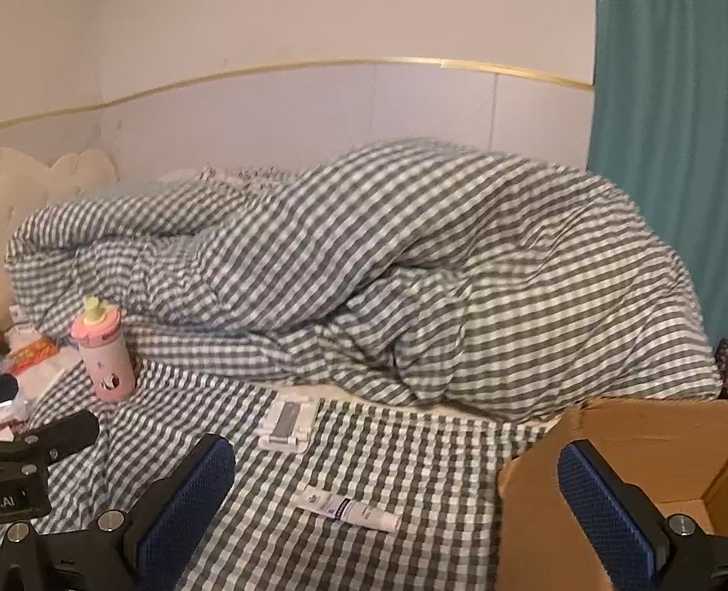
Question: What distance separates the point at column 148, row 147 from the camera? Use centimeters. Leave out the unit.
Answer: 144.7

Question: Please tell me the depth of the point at column 380, row 340 as seen from the camera. Use centimeters. Leave out the unit.
Answer: 48.7

Question: Estimate the camera's range to the point at column 494, row 117. Use centimeters. Leave out the unit.
Answer: 111.6

